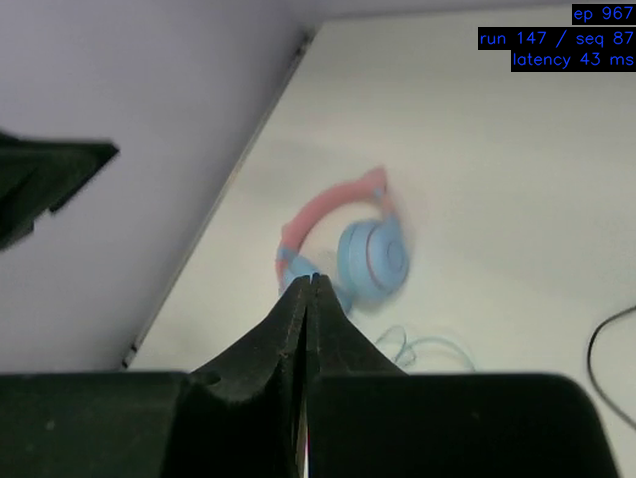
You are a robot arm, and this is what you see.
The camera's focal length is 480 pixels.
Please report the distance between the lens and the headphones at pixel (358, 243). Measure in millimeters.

508 millimeters

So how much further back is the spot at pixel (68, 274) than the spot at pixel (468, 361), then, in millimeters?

270 millimeters

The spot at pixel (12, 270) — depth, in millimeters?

685 millimeters

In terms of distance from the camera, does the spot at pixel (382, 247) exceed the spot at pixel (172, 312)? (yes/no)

no

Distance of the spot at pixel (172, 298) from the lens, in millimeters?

771 millimeters

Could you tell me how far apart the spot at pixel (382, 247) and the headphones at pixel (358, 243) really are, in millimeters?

26 millimeters

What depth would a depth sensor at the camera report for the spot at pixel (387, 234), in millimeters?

513 millimeters

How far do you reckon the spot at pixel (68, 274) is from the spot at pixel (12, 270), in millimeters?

75 millimeters

